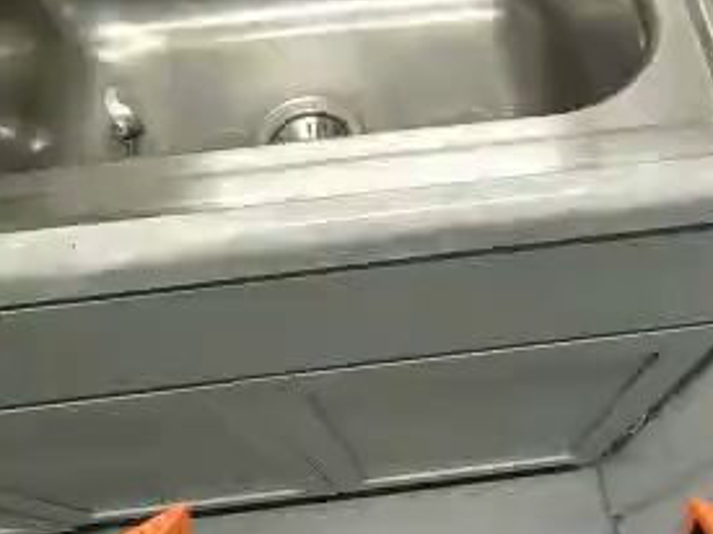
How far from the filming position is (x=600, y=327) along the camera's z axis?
1.643ft

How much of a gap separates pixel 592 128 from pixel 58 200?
12.42 inches

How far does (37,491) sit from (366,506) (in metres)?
0.53

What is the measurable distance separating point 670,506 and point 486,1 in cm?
68.8

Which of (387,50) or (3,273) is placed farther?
(387,50)

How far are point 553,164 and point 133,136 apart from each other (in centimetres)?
47.7

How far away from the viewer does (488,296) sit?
0.43 m

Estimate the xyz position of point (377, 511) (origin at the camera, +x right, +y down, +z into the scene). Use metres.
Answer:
(0.035, 0.455, 1.100)

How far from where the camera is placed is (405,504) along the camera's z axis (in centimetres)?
110.1

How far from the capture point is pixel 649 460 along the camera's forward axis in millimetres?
829

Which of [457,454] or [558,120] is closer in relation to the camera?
[558,120]

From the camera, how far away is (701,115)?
368 mm

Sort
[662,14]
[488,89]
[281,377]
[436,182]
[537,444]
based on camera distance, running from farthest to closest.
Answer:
[537,444] > [488,89] > [281,377] > [662,14] > [436,182]

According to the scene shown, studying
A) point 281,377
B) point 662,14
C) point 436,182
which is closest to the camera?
point 436,182

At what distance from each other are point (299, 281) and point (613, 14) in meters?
0.32

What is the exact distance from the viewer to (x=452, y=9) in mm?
729

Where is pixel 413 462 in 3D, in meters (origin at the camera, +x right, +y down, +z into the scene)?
(0.085, 0.300, 0.914)

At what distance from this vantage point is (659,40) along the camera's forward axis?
1.322ft

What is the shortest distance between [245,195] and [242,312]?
8.7 centimetres

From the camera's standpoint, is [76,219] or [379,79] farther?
[379,79]

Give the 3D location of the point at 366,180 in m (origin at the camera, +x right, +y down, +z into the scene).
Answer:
(0.007, -0.048, 0.374)

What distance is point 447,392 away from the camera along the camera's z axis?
2.030 feet

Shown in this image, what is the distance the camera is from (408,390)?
60.0 centimetres
